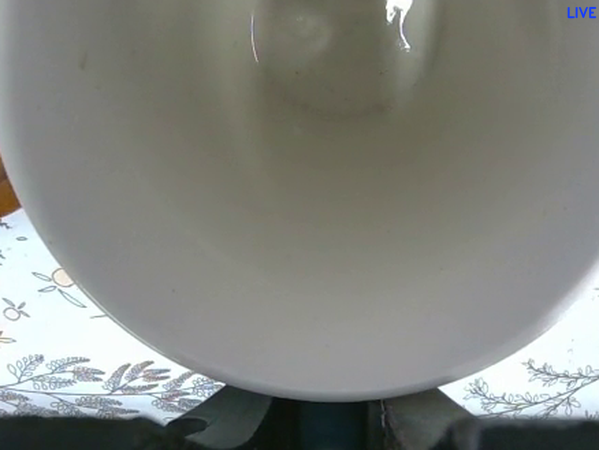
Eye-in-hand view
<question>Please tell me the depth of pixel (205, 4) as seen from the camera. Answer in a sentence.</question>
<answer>The photo places pixel (205, 4) at a depth of 0.129 m.</answer>
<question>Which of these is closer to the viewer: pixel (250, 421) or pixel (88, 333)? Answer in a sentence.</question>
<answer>Looking at pixel (250, 421) and pixel (88, 333), the camera sits closer to pixel (250, 421).</answer>
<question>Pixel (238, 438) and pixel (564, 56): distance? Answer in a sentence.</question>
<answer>The direct distance between pixel (238, 438) and pixel (564, 56) works out to 0.082 m.</answer>
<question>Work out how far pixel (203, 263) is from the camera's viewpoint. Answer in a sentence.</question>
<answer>The camera sees pixel (203, 263) at a depth of 0.095 m.</answer>
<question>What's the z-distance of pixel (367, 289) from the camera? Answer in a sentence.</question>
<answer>Pixel (367, 289) appears at a camera distance of 0.095 m.</answer>
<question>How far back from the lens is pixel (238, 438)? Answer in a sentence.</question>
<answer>Judging by eye, pixel (238, 438) is 0.068 m from the camera.</answer>
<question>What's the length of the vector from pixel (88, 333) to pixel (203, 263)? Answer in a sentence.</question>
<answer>The actual distance between pixel (88, 333) and pixel (203, 263) is close to 0.139 m.</answer>
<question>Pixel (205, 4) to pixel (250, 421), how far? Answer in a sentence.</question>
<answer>The distance from pixel (205, 4) to pixel (250, 421) is 0.097 m.</answer>
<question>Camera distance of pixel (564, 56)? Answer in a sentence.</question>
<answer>The depth at pixel (564, 56) is 0.092 m.</answer>
